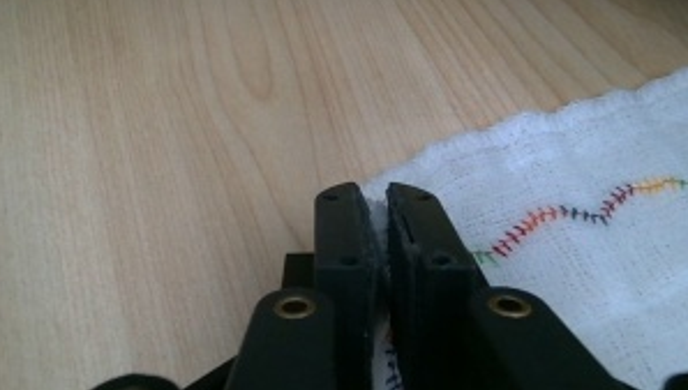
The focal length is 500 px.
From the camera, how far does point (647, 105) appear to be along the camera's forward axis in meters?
0.148

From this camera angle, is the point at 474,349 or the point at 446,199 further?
the point at 446,199

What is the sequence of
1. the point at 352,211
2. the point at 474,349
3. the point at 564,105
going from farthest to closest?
the point at 564,105 > the point at 352,211 > the point at 474,349

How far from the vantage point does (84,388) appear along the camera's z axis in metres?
0.096

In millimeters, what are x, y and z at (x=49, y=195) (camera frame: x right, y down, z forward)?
(-66, 0, 111)

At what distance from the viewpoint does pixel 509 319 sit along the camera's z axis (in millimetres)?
66

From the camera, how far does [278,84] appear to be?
0.434 ft

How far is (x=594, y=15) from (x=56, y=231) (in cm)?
16.6

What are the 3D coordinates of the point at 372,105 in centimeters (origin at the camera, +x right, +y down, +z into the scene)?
(0.8, -2.4, 13.4)

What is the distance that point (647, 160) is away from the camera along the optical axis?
0.139 metres

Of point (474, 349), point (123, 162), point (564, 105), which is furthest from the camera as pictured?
point (564, 105)

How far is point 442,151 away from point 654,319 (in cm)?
5.9

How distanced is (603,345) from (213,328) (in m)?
0.076

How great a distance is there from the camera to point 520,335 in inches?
2.48

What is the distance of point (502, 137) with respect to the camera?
0.135 meters

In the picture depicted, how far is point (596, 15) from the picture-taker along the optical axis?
6.34 inches

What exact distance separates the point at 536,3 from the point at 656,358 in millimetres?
112

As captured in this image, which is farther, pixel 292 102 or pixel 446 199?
pixel 292 102

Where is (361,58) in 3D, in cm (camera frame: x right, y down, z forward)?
(0.5, -3.8, 14.0)

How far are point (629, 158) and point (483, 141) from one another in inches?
1.64

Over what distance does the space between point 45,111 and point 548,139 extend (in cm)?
12.9

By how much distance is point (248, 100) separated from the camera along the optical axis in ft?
0.423

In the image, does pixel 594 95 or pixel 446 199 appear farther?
pixel 594 95
